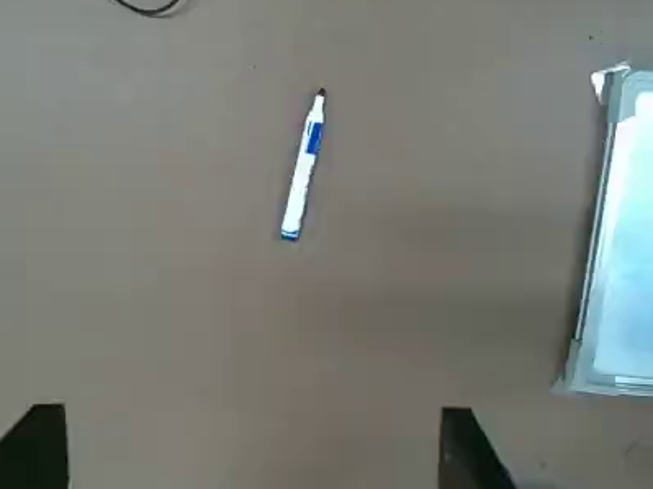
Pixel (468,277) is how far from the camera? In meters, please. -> 0.592 m
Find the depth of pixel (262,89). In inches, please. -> 21.6 in
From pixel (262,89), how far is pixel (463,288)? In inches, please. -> 10.1 in
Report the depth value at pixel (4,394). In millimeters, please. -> 577 mm
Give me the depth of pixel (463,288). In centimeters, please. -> 59.4 cm
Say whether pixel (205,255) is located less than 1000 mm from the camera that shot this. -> yes
